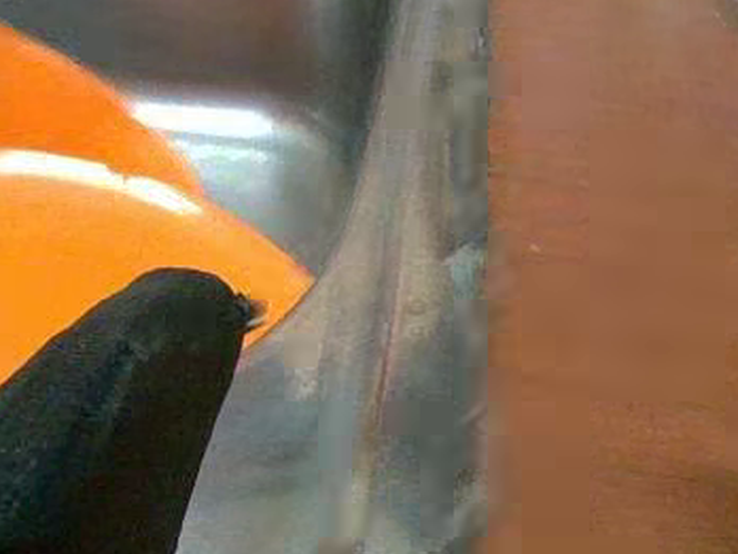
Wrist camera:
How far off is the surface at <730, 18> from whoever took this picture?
34.0 centimetres from the camera.
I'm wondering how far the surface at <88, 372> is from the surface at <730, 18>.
I'd say 33.7 centimetres.
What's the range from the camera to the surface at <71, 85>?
About 40.6 centimetres from the camera.
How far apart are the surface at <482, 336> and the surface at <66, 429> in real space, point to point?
roughly 12.3 centimetres
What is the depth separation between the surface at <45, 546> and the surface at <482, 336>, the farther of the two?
The surface at <482, 336> is 11.9 centimetres farther back.
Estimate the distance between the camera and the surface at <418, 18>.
That's 30.7 centimetres.
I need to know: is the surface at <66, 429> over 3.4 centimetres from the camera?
yes
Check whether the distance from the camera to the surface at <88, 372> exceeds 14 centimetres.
no
